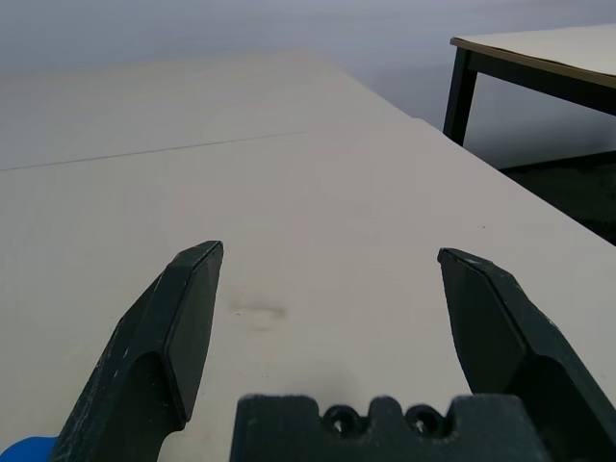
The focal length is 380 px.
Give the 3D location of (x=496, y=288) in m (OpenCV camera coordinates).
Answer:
(0.047, 0.014, 0.092)

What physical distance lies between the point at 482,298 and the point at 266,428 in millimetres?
65

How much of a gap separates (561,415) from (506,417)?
0.020 m

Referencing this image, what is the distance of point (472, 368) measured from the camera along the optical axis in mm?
99

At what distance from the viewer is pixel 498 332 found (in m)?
0.087

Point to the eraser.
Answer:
(25, 450)

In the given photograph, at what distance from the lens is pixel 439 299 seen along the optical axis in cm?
19.8

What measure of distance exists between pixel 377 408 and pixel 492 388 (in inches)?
1.69

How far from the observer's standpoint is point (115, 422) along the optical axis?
0.064 m

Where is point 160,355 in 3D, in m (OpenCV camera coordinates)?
(-0.027, 0.024, 0.073)

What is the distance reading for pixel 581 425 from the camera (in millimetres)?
68

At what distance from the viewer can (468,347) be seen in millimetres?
102

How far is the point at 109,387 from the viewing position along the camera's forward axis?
2.61 inches

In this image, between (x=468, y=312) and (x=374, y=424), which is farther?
(x=468, y=312)

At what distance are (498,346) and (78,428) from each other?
0.280ft

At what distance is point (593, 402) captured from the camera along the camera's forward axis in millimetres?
67
